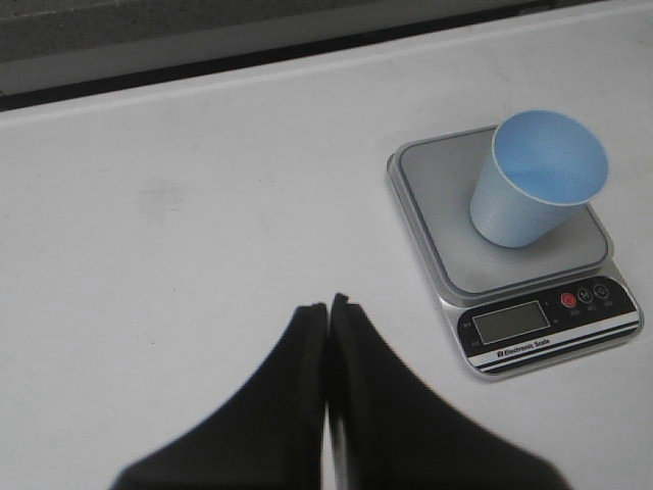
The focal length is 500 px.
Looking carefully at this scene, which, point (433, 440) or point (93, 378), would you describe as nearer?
point (433, 440)

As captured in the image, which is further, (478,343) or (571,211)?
(478,343)

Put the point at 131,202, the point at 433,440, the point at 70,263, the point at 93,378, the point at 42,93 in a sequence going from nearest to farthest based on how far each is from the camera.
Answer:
the point at 433,440 → the point at 93,378 → the point at 70,263 → the point at 131,202 → the point at 42,93

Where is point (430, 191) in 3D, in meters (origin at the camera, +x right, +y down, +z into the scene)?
(0.083, -0.025, 0.406)

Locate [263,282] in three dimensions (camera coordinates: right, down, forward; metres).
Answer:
(-0.051, 0.048, 0.399)

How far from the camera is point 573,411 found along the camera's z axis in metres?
0.36

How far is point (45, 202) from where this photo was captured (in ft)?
1.39

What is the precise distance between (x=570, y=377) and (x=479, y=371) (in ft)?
0.25

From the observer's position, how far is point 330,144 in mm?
470

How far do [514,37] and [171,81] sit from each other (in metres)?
0.37

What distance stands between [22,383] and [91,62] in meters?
0.28

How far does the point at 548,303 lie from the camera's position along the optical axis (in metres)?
0.38

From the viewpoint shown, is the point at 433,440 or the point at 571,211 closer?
the point at 433,440

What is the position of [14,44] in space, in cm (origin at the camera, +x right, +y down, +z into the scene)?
(-25.5, -14.5, 41.1)

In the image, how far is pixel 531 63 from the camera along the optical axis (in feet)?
1.75

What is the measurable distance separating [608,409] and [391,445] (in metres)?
0.37

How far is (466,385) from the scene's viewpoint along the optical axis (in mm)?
367

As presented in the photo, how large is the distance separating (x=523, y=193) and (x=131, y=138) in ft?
1.13

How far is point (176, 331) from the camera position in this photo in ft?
1.23

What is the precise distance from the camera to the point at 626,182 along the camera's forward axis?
0.46 meters

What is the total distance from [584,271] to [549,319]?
0.04 meters

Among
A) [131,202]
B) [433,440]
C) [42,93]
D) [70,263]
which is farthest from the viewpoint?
[42,93]

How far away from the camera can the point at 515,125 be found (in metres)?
0.34
